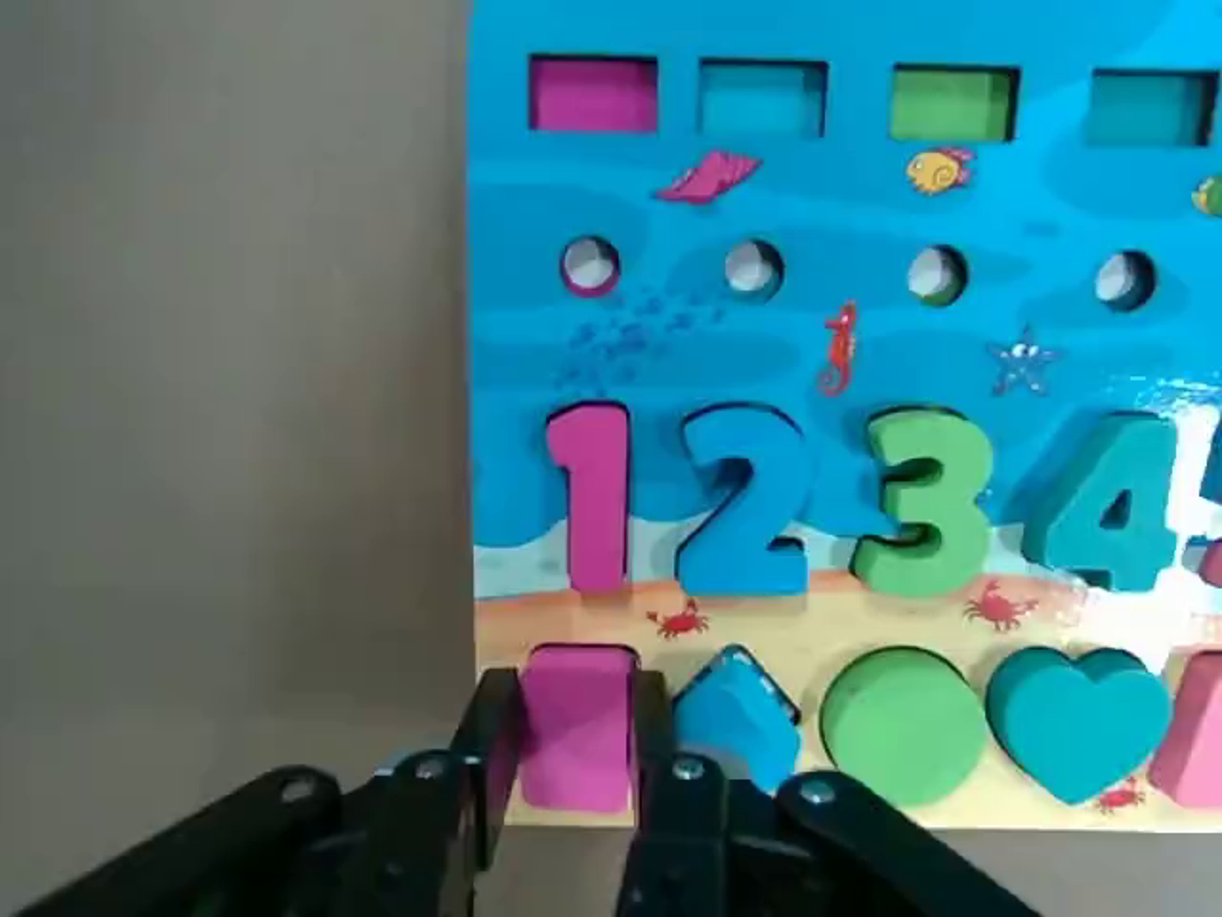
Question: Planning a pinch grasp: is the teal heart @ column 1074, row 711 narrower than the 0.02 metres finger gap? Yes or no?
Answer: no

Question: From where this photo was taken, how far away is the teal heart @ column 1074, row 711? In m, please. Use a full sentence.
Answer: The teal heart @ column 1074, row 711 is at a depth of 0.156 metres.

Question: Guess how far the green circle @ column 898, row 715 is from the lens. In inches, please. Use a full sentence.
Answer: Looking through the camera, the green circle @ column 898, row 715 is about 6.2 inches away.

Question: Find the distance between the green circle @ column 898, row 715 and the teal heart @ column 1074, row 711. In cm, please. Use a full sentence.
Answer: The distance separating the green circle @ column 898, row 715 and the teal heart @ column 1074, row 711 is roughly 3.7 centimetres.

